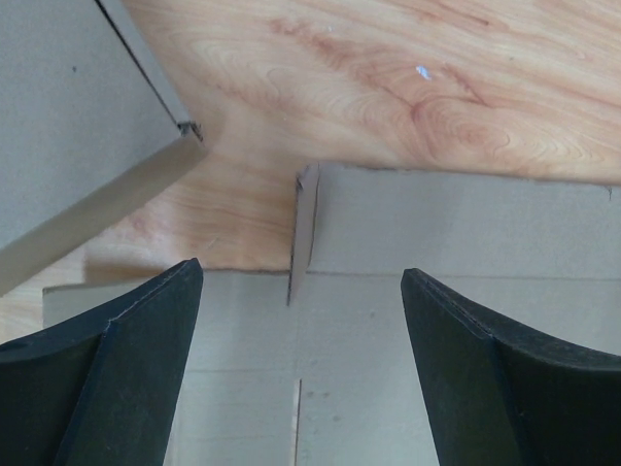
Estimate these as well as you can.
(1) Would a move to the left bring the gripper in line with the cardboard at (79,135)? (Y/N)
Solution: Y
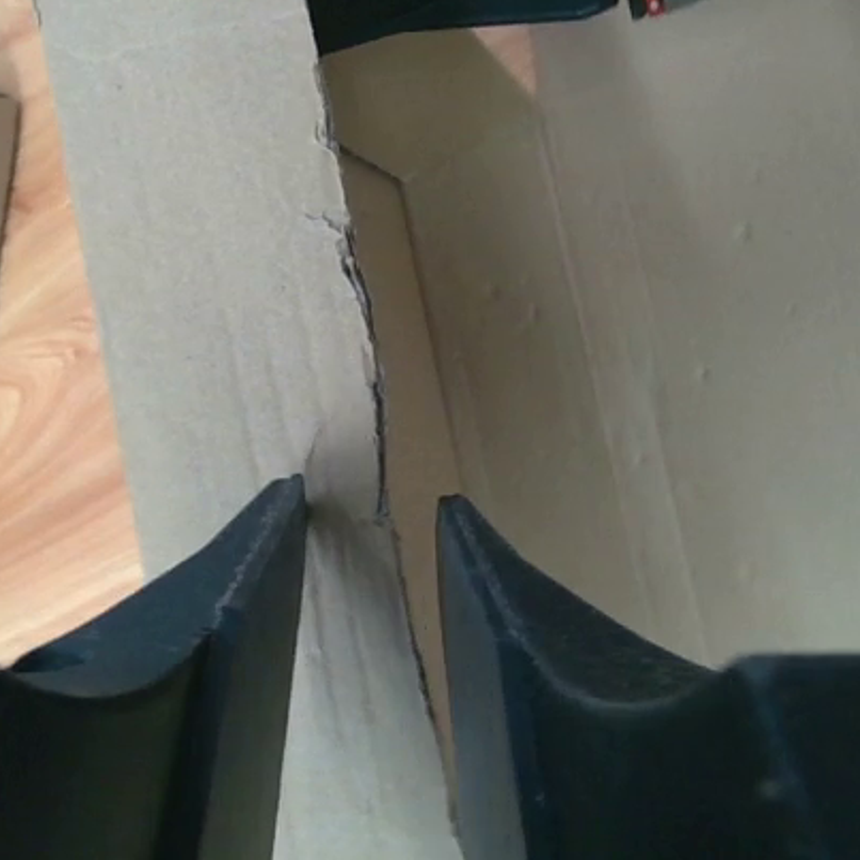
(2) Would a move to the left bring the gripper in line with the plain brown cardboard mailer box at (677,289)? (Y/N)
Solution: N
